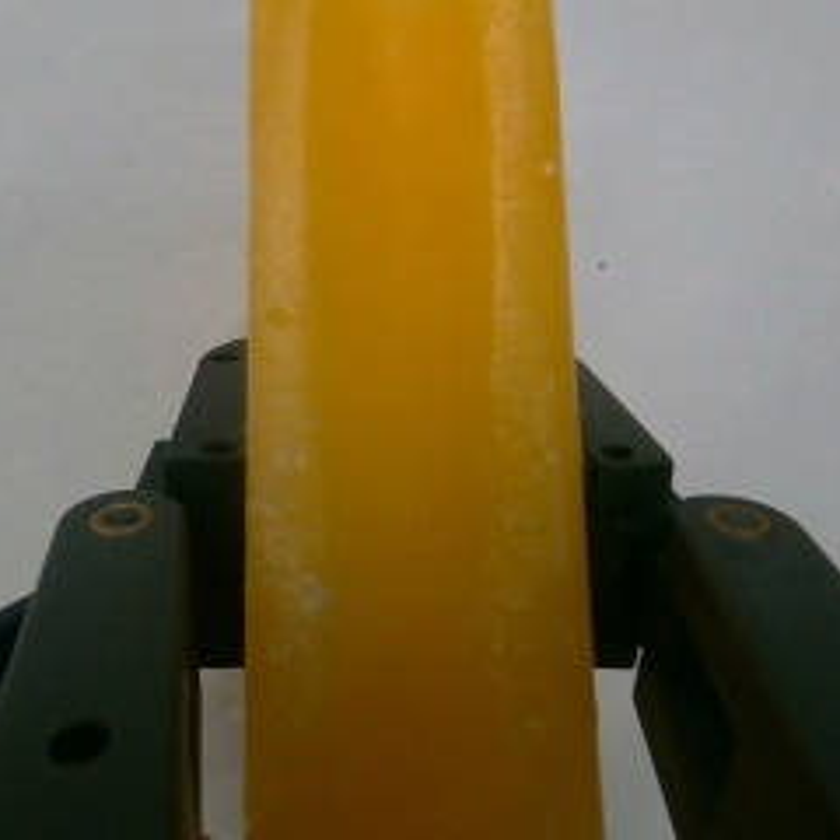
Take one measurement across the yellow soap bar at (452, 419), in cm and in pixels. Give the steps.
Actual size ≈ 3.2 cm
Edges: (250, 419), (575, 419)
Size in the image = 575 - 250 = 325 px
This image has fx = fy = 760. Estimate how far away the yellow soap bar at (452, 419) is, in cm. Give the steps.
Distance from the camera = focal length * actual size / size in the image = 760 * 3.2 / 325 = 7.5 cm
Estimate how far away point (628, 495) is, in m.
0.080
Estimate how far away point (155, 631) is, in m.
0.062
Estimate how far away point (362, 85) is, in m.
0.077
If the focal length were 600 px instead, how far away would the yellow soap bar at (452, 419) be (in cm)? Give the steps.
Distance from the camera = focal length * actual size / size in the image = 600 * 3.2 / 325 = 5.9 cm
